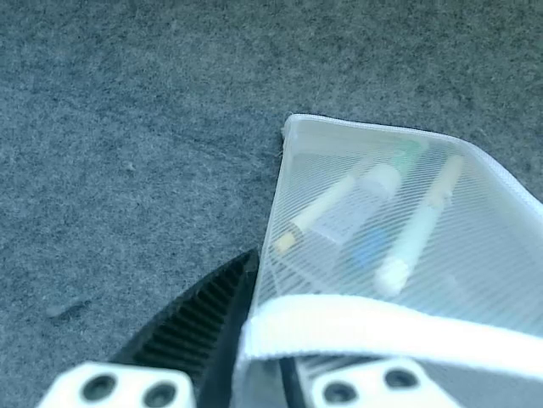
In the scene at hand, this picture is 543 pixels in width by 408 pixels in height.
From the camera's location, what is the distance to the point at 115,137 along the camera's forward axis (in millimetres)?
283

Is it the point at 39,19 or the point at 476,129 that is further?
the point at 39,19

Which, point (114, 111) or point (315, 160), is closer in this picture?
point (315, 160)

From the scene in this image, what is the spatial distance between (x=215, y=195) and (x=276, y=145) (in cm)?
5.6

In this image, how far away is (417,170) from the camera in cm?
25.7

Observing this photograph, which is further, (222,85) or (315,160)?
(222,85)

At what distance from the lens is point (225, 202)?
0.27 m

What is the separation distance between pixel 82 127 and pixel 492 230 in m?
0.29

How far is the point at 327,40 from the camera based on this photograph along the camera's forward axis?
288 mm

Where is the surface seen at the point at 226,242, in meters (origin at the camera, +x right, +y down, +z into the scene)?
(-0.031, 0.027, 0.266)

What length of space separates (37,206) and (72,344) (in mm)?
100

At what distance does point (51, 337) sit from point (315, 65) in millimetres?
267

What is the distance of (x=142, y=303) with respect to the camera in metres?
0.26

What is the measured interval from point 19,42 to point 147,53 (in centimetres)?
10.5

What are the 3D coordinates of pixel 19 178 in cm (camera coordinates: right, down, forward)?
(-18.5, -1.9, 28.2)

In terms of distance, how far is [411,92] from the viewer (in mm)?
277

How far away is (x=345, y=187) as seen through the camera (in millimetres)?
253

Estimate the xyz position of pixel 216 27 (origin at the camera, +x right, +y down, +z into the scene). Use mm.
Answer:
(-42, -135, 294)

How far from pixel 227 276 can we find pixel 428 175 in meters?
0.18

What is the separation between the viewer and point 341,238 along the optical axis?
0.811 ft

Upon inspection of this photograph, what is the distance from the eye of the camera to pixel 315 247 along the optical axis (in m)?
0.25
